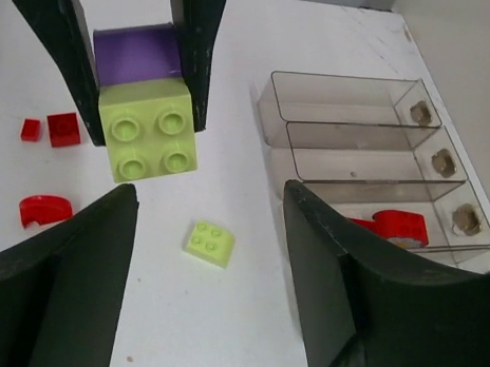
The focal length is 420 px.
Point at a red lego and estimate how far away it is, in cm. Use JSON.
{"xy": [64, 130], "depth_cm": 45.7}
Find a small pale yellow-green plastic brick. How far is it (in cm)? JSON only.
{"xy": [209, 240], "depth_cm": 43.2}
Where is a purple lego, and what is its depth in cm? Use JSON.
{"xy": [132, 55], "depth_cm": 16.1}
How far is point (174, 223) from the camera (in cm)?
45.1
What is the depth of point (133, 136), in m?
0.147
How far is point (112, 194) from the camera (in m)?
0.129
